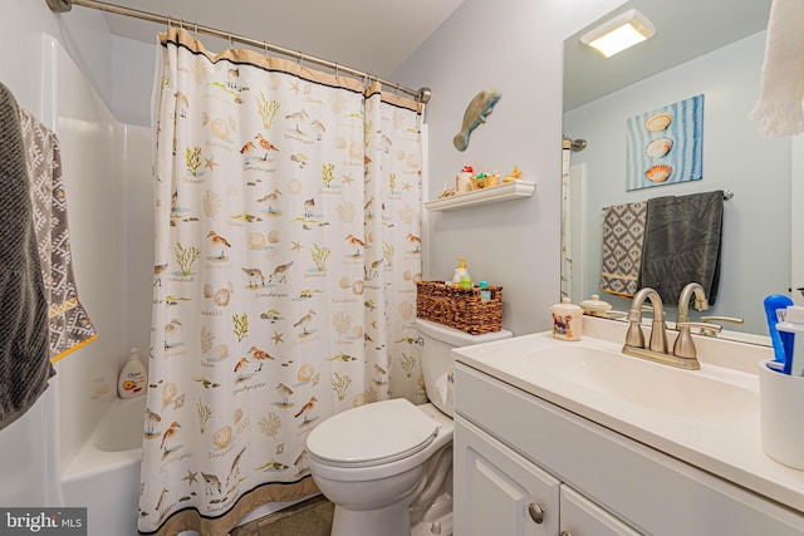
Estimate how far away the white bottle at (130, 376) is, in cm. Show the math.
Endpoints: (132, 348), (132, 397)
Real size ≈ 27.4 cm
Apparent size = 397 - 348 = 49 px
Focal length ≈ 320 px
Distance = focal length × real size / apparent size = 320 × 27.4 / 49 = 178.9 cm
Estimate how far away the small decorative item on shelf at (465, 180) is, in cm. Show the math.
Endpoints: (464, 165), (464, 193)
Real size ≈ 13.0 cm
Apparent size = 193 - 165 = 28 px
Distance = focal length × real size / apparent size = 320 × 13.0 / 28 = 148.6 cm
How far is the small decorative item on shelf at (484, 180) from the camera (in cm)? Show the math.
Endpoints: (472, 182), (500, 177)
Real size ≈ 12.3 cm
Apparent size = √((500 - 472)² + (182 - 177)²) = 28 px
Distance = focal length × real size / apparent size = 320 × 12.3 / 28 = 140.6 cm
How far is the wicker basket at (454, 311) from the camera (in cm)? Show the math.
Endpoints: (416, 304), (503, 312)
Real size ≈ 36.9 cm
Apparent size = √((503 - 416)² + (312 - 304)²) = 87 px
Distance = focal length × real size / apparent size = 320 × 36.9 / 87 = 135.7 cm
